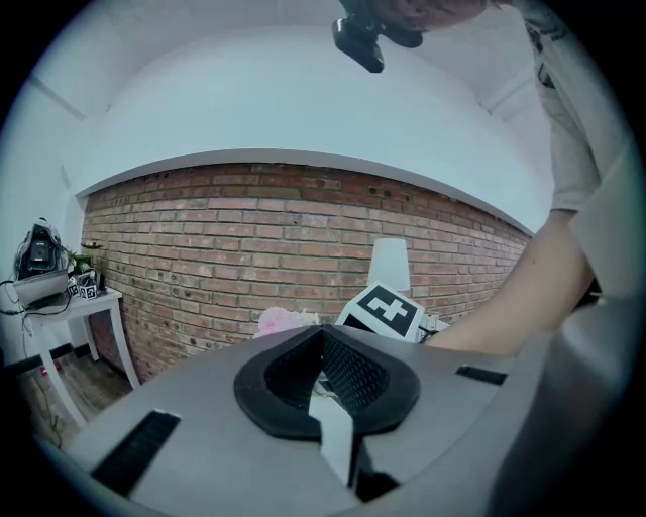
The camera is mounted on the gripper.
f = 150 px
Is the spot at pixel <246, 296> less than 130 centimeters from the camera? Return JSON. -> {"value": true}
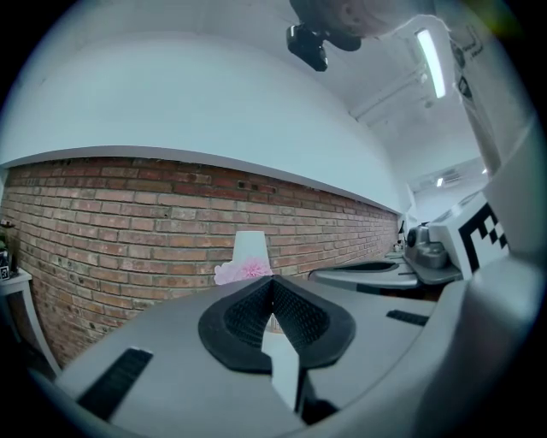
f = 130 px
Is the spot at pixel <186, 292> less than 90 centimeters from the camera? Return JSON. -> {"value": true}
